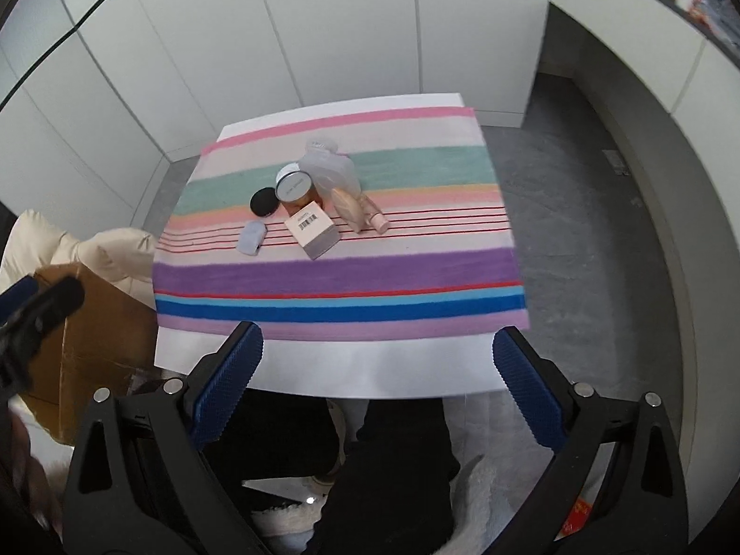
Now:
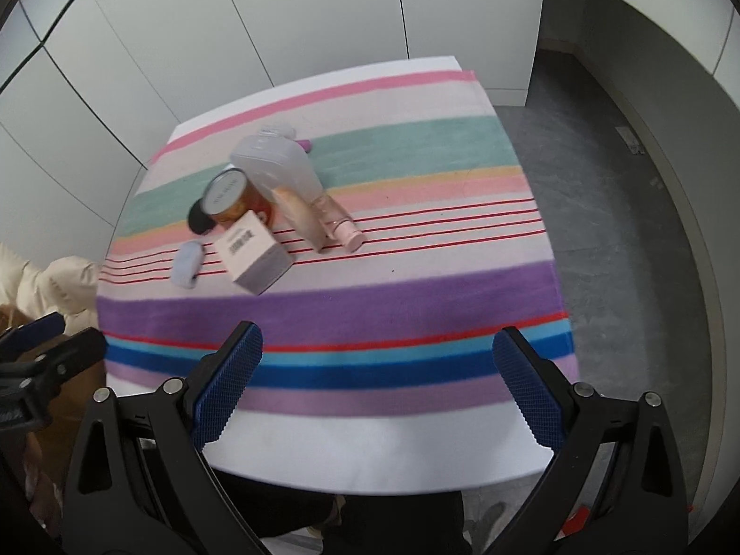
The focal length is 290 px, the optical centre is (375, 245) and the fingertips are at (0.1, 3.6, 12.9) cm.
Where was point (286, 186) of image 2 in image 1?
[341, 187]
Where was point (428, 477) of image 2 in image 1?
[425, 386]
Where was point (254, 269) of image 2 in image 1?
[316, 240]
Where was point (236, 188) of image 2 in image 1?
[303, 185]
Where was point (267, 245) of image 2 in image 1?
[326, 225]
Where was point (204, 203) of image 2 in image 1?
[277, 193]
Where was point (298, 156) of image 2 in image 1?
[349, 167]
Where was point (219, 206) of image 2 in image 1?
[291, 196]
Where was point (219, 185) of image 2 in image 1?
[288, 181]
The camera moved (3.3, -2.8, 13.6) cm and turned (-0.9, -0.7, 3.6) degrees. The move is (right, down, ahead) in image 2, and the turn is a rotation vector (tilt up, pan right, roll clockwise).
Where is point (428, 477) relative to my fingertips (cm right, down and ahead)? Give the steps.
In image 1: (425, 386)
Lens distortion: too large to triangulate
Depth by eye ≈ 17.1 cm
Right of the camera ≈ 4.2 cm
Down from the camera ≈ 18.4 cm
From the fingertips = (right, down, depth) - fingertips = (4.2, 18.4, 17.1) - (0.1, 3.6, 12.9) = (4.1, 14.8, 4.2) cm
If I closed now, would that point be between the fingertips? no
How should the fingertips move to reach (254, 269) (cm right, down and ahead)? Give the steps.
In image 1: (316, 240)
Lens distortion: too large to triangulate
Depth by eye ≈ 23.4 cm
Right of the camera ≈ -10.4 cm
Down from the camera ≈ 2.1 cm
From the fingertips = (right, down, depth) - fingertips = (-10.4, 2.1, 23.4) - (0.1, 3.6, 12.9) = (-10.5, -1.5, 10.5) cm
If I closed now, would that point be between the fingertips? no
